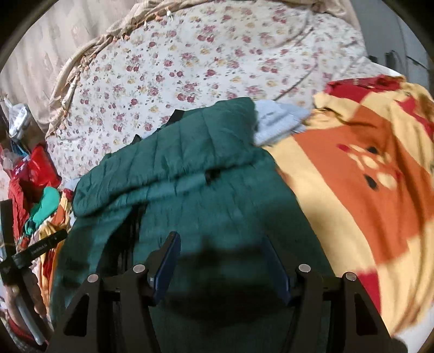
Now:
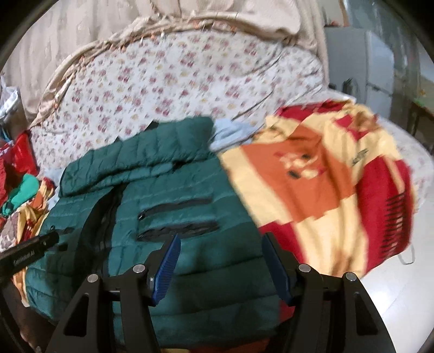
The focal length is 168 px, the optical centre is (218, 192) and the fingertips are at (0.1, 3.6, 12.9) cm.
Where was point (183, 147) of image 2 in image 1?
[218, 149]
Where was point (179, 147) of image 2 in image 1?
[213, 149]
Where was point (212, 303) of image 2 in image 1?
out of view
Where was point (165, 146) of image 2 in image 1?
[192, 150]
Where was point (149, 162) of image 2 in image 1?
[172, 174]
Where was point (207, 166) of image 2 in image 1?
[257, 176]
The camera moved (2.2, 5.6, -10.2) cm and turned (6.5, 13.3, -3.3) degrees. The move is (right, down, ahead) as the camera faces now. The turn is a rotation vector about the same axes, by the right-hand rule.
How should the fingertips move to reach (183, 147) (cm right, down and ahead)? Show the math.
In image 1: (218, 149)
Lens distortion: too large to triangulate
Depth by eye ≈ 33.3 cm
Right of the camera ≈ -7.3 cm
Down from the camera ≈ -9.4 cm
Offset = (right, down, depth) - fingertips = (-7.3, -9.4, 33.3) - (0.1, 3.6, 12.9) = (-7.4, -13.0, 20.4) cm
Would closing now pinch that exact spot? no
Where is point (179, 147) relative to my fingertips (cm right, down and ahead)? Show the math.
In image 1: (213, 149)
Lens distortion: too large to triangulate
Depth by eye ≈ 33.2 cm
Right of the camera ≈ -8.0 cm
Down from the camera ≈ -9.4 cm
Offset = (right, down, depth) - fingertips = (-8.0, -9.4, 33.2) - (0.1, 3.6, 12.9) = (-8.1, -13.0, 20.3) cm
Would closing now pinch that exact spot? no
